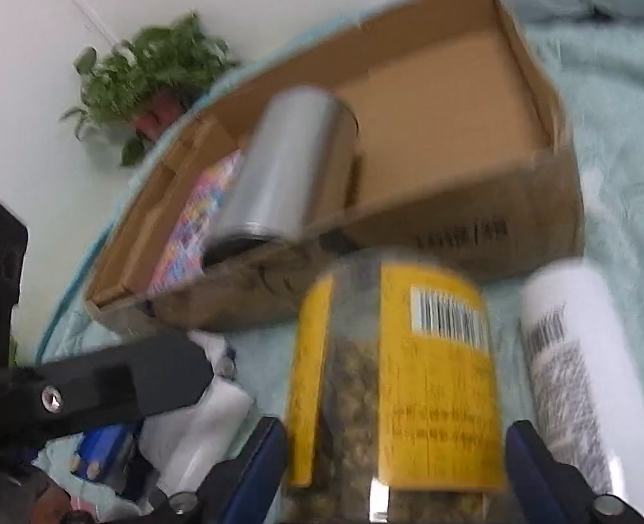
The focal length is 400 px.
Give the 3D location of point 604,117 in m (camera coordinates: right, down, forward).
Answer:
(0.199, -0.116, 0.225)

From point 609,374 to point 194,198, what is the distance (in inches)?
16.57

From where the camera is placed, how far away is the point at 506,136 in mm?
262

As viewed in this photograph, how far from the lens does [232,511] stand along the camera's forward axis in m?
0.07

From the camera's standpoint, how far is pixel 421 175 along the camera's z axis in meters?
0.29

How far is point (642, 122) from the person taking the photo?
0.673 feet

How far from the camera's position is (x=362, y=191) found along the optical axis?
31.7 centimetres

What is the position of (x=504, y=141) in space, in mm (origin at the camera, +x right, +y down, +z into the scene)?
(128, -92, 260)

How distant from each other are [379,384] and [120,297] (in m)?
0.33

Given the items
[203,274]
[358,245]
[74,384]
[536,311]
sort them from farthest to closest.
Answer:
[203,274]
[358,245]
[536,311]
[74,384]

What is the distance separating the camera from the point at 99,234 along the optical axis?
66.9 centimetres

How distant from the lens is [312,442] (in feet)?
0.38

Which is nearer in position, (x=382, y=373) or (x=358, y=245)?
(x=382, y=373)

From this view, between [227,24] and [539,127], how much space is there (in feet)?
3.26

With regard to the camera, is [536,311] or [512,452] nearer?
[512,452]

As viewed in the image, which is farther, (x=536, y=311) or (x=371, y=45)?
(x=371, y=45)

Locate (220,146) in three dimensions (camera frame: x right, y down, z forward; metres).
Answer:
(-0.137, -0.153, 0.503)

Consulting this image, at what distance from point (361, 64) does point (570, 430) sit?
1.569 feet

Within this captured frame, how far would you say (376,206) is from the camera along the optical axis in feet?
0.60

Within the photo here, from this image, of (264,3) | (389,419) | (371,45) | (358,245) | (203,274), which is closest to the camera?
(389,419)

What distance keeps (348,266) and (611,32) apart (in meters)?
0.42

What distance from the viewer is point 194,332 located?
1.043ft

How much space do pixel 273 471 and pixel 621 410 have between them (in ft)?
0.38
